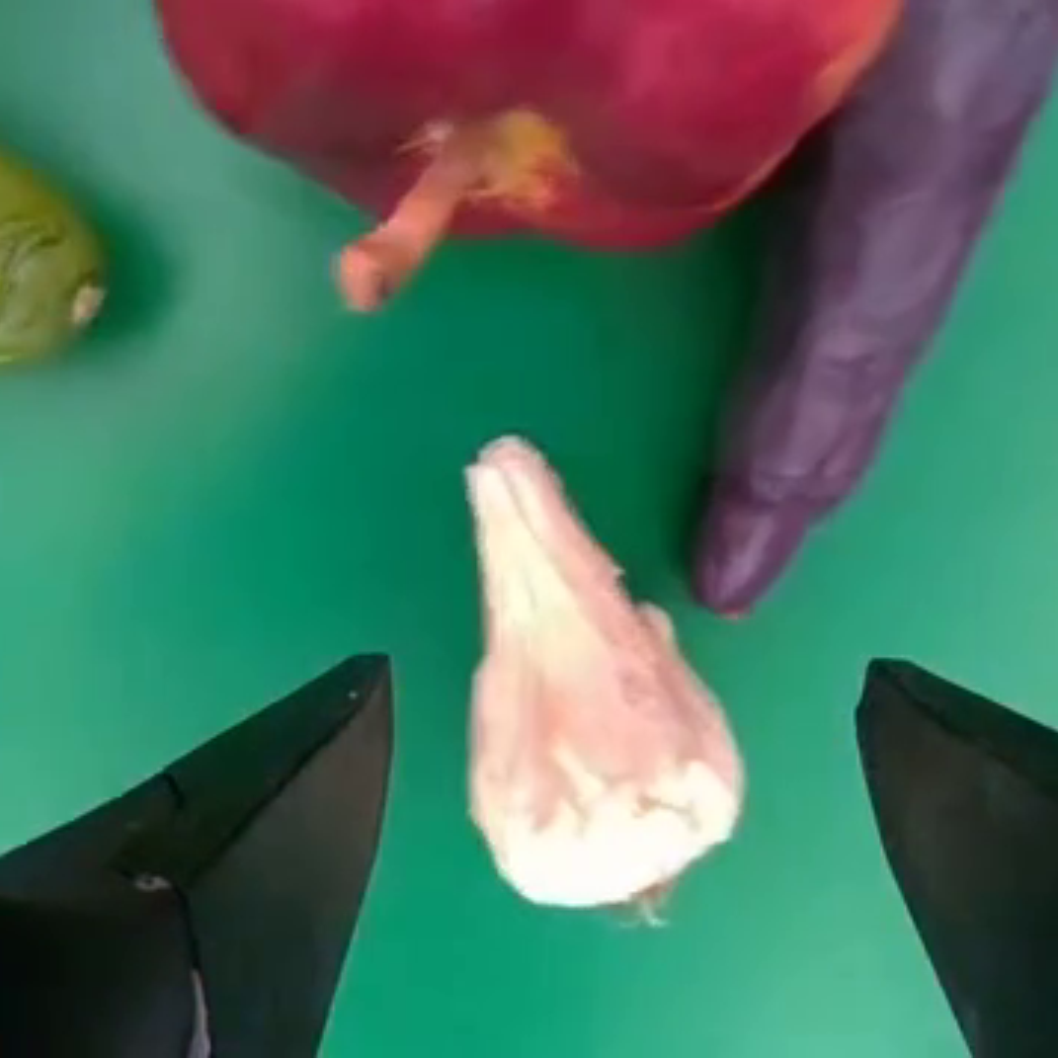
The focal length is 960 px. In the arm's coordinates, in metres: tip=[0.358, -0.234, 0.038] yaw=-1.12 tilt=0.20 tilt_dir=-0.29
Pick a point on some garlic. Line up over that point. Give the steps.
Garlic: pixel (609, 772)
Where the gripper would land: (567, 651)
Error right in the picture ≈ 0.004 m
Error up in the picture ≈ -0.014 m
Picture right, in the arm's axes = (cos(yaw), sin(yaw)) = (cos(-1.12), sin(-1.12)) = (0.436, -0.900)
Picture up, in the arm's axes = (-sin(yaw), cos(yaw)) = (0.900, 0.436)
Move = error right × picture right + error up × picture up = 0.004 × (0.436, -0.900) + (-0.014) × (0.900, 0.436) = (-0.011, -0.010) m
Goal = tip + move = (0.358, -0.234) + (-0.011, -0.010) = (0.347, -0.244) m
Distance to move = √((-0.011)² + (-0.010)²) = 0.015 m
Lined up to begin with (within 0.02 m)? 0.015 < 0.02, so yes
